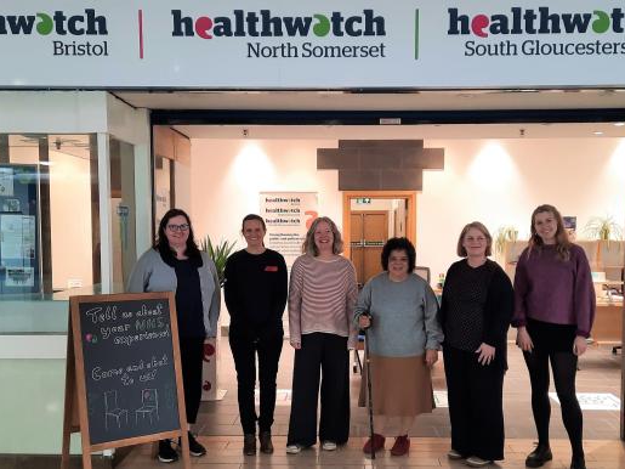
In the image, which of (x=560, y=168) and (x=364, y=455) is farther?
(x=560, y=168)

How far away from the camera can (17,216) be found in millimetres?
3442

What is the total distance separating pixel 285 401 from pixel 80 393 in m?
2.29

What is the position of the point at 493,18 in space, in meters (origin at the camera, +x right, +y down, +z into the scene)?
(1.05, -1.25, 3.04)

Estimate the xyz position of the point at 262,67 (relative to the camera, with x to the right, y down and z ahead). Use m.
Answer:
(-0.30, -0.99, 3.11)

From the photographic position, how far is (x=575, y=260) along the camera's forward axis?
3100 mm

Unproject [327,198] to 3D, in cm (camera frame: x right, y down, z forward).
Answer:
(21, -50, 736)

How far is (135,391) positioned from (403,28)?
2.55 metres

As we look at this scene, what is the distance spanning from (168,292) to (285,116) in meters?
1.75

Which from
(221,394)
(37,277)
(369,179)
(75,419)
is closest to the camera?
(75,419)

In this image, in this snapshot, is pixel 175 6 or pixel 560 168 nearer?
pixel 175 6

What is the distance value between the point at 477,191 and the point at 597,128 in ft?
10.0

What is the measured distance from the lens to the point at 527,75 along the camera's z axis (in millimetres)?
3062

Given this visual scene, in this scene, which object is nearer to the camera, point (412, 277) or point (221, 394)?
point (412, 277)

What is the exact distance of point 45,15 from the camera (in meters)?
3.07

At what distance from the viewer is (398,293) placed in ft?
10.8

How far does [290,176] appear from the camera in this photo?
735cm

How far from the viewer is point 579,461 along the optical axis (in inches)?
129

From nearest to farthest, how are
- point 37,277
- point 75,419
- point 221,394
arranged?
point 75,419 < point 37,277 < point 221,394

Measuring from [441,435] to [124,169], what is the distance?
306 cm

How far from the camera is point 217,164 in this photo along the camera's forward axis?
7.36 metres

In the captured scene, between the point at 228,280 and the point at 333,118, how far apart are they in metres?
1.51

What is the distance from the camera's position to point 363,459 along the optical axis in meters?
3.44
